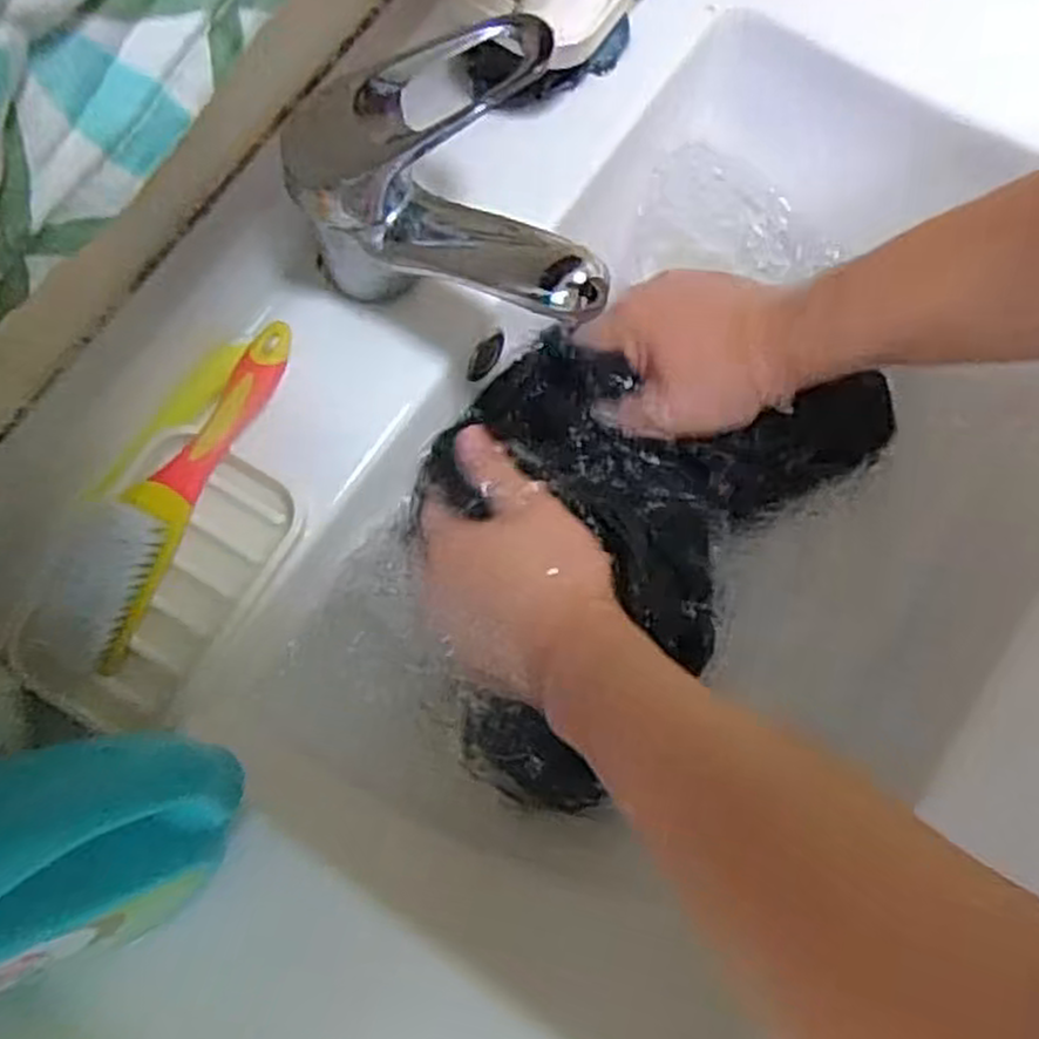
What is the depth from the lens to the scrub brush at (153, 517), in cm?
40.6
